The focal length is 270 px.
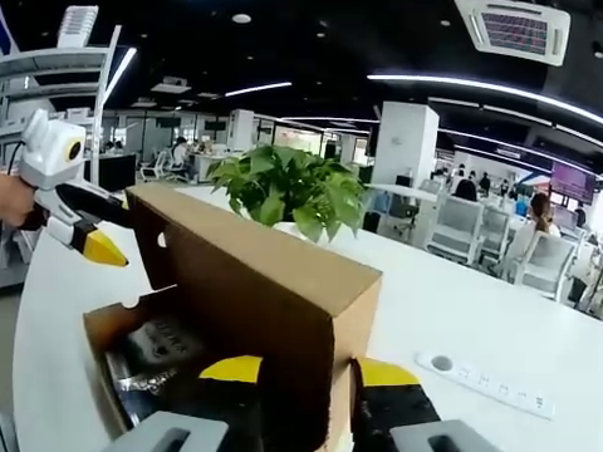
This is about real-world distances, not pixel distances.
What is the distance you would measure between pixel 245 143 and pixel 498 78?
5.245m

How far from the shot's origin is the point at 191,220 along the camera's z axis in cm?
16.9

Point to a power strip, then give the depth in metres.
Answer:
(485, 384), 0.296 metres

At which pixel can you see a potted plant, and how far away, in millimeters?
[290,192], 581 millimeters

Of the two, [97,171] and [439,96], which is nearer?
[97,171]

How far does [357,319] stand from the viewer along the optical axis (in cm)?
9.9

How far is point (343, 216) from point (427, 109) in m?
5.481

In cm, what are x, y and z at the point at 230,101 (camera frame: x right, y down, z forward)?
(-176.1, -310.4, 588.8)

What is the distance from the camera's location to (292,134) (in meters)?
6.026

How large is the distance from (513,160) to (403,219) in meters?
3.746

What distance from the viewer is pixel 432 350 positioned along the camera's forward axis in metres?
0.393

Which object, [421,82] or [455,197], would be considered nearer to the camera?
[455,197]

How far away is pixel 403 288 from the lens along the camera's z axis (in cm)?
62.6

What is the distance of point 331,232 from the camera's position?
2.182 ft

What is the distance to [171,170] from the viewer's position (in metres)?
5.060

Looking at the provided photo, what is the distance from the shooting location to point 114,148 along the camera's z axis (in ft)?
16.533

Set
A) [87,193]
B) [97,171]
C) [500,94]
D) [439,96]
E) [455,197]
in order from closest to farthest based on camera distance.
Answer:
1. [87,193]
2. [97,171]
3. [455,197]
4. [500,94]
5. [439,96]

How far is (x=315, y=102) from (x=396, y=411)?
6.208 metres

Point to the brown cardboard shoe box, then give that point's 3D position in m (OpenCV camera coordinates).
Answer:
(102,330), at (-0.264, 0.135, 0.257)

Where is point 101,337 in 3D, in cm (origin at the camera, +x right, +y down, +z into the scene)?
(-26.7, 14.4, 25.4)
